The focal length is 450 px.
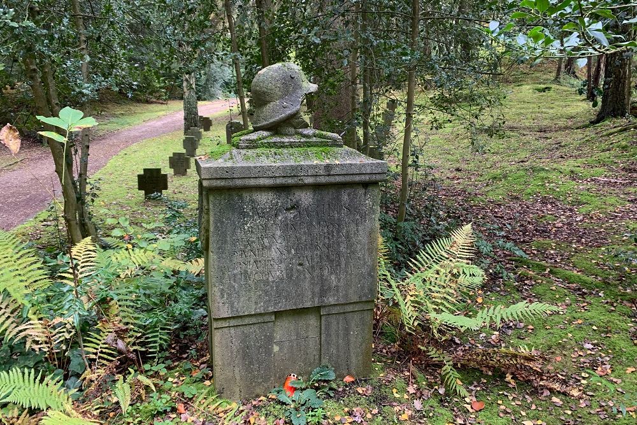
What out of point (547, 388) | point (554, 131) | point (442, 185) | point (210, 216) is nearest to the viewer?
point (210, 216)

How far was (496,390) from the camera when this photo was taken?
3863 millimetres

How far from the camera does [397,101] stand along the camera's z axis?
6746mm

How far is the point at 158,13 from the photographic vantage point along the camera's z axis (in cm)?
746

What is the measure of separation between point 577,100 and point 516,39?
60.7ft

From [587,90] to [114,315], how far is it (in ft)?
58.4

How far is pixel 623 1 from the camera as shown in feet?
14.3

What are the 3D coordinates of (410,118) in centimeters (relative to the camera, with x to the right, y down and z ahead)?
(122, -124, 598)

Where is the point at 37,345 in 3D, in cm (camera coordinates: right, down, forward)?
(-212, 101, 342)

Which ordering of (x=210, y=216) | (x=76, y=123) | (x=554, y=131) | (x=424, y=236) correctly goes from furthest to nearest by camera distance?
(x=554, y=131), (x=424, y=236), (x=210, y=216), (x=76, y=123)

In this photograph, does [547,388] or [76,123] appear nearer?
[76,123]

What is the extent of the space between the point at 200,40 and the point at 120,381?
214 inches

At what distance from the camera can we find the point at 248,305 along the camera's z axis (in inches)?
135

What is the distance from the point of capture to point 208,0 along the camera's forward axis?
731cm

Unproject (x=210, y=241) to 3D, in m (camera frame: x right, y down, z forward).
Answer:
(-0.77, 0.21, 3.23)

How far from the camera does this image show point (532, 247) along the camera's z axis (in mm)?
6863

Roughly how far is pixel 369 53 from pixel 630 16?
335 cm

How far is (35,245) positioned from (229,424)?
5.61m

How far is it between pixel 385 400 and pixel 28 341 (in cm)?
279

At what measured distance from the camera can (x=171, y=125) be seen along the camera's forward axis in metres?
24.2

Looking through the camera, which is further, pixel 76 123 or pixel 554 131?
pixel 554 131

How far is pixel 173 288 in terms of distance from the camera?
468cm

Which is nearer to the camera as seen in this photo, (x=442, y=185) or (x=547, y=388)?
(x=547, y=388)
